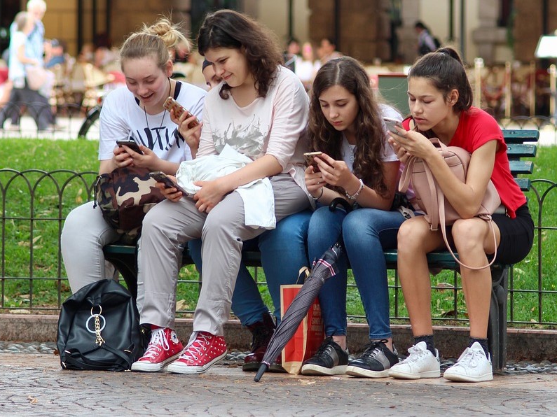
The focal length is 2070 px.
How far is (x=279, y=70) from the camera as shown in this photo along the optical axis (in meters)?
10.0

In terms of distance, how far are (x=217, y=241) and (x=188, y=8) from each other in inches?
1631

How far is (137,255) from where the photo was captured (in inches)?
383

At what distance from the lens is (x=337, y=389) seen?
27.6 feet

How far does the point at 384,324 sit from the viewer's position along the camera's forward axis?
9.22m

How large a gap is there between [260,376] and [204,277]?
2.22 feet

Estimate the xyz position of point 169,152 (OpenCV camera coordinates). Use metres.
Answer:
(-0.55, -0.28, 10.40)

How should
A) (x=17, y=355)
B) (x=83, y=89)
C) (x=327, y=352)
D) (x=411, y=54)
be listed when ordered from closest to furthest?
(x=327, y=352)
(x=17, y=355)
(x=83, y=89)
(x=411, y=54)

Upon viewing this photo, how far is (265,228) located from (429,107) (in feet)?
3.04

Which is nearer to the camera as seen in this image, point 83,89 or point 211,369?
point 211,369

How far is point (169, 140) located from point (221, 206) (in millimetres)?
1146

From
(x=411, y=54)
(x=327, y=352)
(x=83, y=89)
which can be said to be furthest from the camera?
(x=411, y=54)

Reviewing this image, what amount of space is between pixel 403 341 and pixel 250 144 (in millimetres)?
1790

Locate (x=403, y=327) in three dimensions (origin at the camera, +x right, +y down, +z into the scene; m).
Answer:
(0.67, 0.64, 11.14)

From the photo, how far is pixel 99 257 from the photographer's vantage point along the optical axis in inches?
387

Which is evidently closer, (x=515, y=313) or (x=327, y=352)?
(x=327, y=352)

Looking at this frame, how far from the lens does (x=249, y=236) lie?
943cm

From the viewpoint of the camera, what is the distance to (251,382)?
8853mm

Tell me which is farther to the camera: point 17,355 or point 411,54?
point 411,54

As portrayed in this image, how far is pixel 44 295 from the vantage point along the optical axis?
12689 millimetres

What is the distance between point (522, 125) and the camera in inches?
1006

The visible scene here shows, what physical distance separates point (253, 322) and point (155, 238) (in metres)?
0.78

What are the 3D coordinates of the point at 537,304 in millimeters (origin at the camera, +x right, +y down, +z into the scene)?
(1485, 548, 11819)
